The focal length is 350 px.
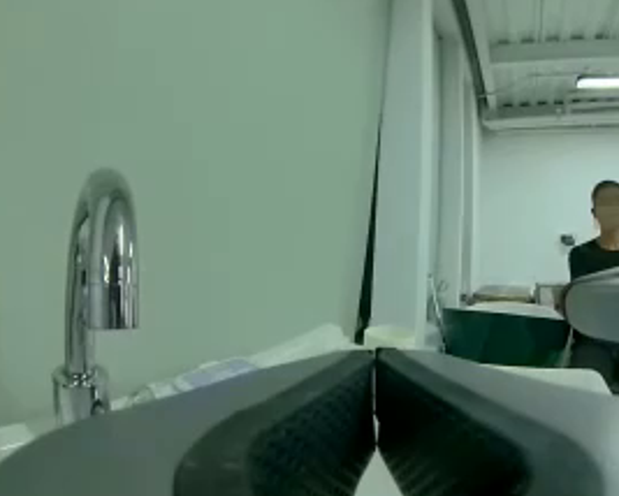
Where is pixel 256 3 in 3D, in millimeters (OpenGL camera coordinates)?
(-141, 547, -682)

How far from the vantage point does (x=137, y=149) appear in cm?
52.1

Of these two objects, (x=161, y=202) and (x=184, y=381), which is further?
(x=161, y=202)

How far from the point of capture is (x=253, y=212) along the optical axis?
31.01 inches

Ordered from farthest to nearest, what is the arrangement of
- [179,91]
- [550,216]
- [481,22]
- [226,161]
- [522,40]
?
[550,216], [522,40], [481,22], [226,161], [179,91]

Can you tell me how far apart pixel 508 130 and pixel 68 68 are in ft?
14.62

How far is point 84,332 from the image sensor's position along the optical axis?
0.25m

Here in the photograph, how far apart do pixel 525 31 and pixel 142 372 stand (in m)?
3.37

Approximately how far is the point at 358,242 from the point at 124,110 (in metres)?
0.97

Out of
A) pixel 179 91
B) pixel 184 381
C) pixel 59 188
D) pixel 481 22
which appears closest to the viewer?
pixel 184 381

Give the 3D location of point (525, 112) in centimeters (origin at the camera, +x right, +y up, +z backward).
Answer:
(252.3, 156.4, -339.7)

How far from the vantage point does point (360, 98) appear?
1223mm

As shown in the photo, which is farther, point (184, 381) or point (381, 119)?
point (381, 119)

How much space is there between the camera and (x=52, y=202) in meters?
0.42

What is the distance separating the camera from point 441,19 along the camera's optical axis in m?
1.99

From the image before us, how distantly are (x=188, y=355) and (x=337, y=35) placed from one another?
101.6cm

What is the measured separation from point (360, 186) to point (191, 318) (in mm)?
840

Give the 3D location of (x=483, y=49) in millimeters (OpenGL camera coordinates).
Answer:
(1428, 1651, -2376)

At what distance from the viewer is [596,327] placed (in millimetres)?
127

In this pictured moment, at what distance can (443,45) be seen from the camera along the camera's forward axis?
85.96 inches

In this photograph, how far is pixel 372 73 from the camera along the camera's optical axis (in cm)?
129.6

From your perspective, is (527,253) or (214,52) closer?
(214,52)

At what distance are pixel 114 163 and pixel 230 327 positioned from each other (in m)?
0.41
